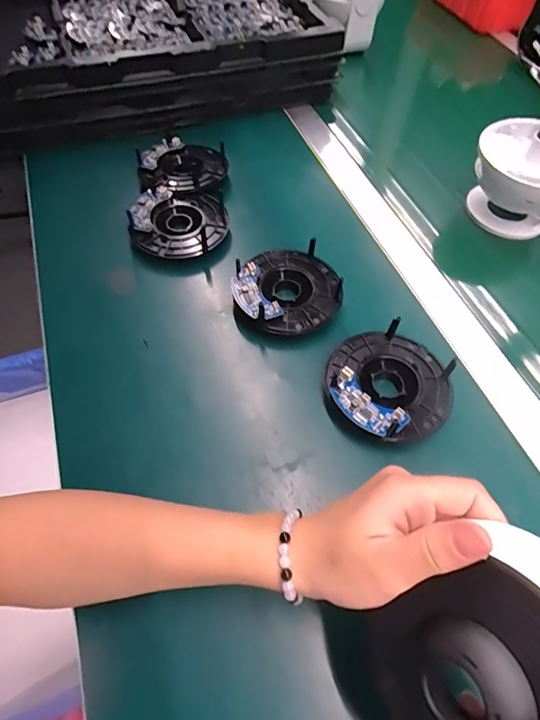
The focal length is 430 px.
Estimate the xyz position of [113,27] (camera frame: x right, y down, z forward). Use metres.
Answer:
(-0.198, -0.421, 0.544)

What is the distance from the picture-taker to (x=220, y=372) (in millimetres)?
373

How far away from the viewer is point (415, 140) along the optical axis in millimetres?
1042

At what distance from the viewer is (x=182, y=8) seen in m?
0.573

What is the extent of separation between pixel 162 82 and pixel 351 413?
44.3 cm

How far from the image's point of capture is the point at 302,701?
26.4cm

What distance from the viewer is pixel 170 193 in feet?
1.523

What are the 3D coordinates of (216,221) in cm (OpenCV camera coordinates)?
(-5.7, -14.5, 45.2)

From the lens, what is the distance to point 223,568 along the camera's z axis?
0.754ft

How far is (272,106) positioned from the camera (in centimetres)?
58.6

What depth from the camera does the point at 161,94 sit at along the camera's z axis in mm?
507

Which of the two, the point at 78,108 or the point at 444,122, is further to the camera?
the point at 444,122

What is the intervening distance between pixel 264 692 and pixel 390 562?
15.2cm

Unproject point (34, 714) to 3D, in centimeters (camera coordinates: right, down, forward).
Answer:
(-21.2, 31.9, 38.7)

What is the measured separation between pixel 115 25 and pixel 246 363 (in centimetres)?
48.9

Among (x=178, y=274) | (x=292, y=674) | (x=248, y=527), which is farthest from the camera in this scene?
(x=178, y=274)

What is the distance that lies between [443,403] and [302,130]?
1.422 feet

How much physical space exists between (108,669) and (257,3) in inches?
31.62

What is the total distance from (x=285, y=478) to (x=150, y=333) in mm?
178

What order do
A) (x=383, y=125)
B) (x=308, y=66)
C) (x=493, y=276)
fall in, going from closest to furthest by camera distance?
(x=308, y=66)
(x=493, y=276)
(x=383, y=125)

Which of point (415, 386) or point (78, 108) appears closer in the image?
point (415, 386)

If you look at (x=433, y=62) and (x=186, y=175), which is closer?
(x=186, y=175)

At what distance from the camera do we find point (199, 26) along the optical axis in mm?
549
